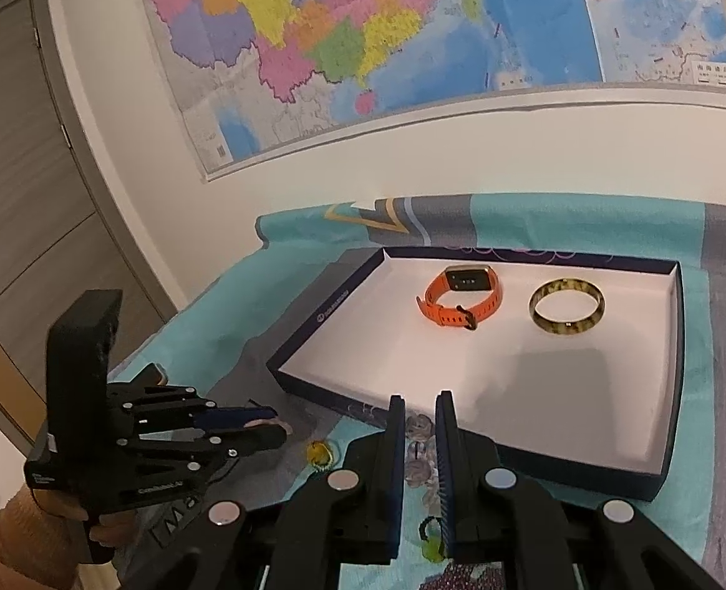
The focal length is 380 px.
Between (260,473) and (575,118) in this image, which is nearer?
(260,473)

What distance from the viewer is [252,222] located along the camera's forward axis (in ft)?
2.518

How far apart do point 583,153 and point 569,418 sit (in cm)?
25.8

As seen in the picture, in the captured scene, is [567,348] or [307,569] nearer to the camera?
[307,569]

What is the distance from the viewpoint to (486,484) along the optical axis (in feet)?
0.234

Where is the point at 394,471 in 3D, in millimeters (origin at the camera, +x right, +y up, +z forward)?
(6, -41, 82)

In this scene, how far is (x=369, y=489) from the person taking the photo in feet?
0.251

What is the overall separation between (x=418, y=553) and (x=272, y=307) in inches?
13.67

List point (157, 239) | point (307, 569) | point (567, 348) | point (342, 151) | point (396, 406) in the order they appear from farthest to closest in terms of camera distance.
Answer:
1. point (157, 239)
2. point (342, 151)
3. point (567, 348)
4. point (396, 406)
5. point (307, 569)

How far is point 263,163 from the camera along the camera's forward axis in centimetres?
62.9

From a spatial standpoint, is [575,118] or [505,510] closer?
[505,510]

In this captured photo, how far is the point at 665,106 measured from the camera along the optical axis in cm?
22.7

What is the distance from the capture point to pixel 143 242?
132.7 centimetres

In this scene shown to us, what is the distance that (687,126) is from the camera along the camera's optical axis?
221 mm

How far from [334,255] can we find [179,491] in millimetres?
394

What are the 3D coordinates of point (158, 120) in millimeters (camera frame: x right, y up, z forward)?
(-519, 427, 778)

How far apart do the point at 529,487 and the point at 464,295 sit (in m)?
0.278

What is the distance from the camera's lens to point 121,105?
2.866 feet

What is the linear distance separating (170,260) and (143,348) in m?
0.923

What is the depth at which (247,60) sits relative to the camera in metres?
0.499

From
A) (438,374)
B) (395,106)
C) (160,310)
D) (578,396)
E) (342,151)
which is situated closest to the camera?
(578,396)

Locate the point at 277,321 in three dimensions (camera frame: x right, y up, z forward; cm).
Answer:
(-9.9, -2.9, 42.9)

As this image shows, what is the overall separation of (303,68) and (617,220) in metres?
0.430
